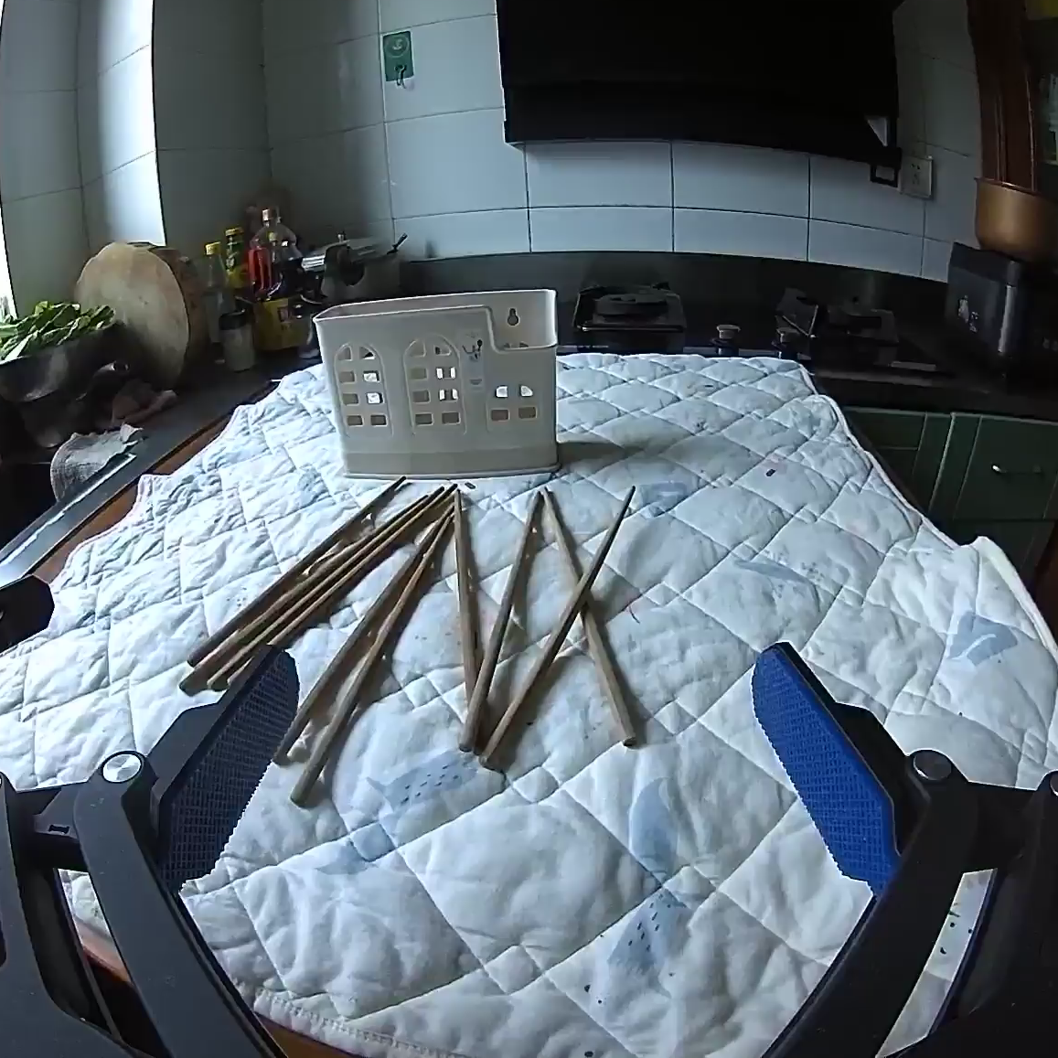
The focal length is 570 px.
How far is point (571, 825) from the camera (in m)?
0.198
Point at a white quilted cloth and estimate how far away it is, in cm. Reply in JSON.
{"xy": [595, 899], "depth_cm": 16.7}
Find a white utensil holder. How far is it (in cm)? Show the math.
Pixel: (443, 387)
Edges: (331, 392), (555, 381)
Size in pixels = sqrt((555 - 331)**2 + (392 - 381)**2) = 224 px
Real size ~ 18.4 cm
Depth = focal length * real size / size in pixels = 570 * 18.4 / 224 = 46.8 cm
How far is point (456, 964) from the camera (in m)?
0.146
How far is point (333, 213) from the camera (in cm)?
121.8
